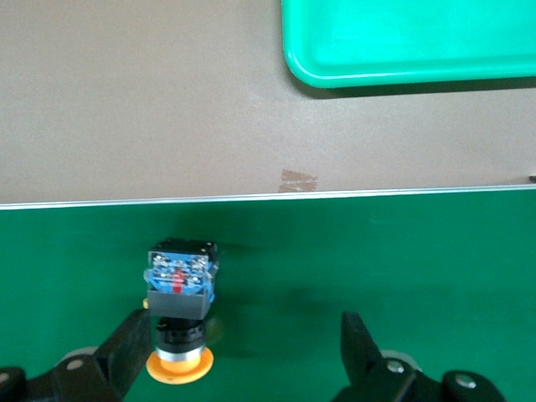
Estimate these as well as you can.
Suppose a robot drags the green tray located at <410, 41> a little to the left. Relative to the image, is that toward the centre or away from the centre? Toward the centre.
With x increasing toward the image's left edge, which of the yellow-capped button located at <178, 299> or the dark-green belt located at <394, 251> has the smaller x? The dark-green belt.
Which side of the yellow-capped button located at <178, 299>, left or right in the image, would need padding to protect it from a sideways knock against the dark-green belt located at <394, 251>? Right.
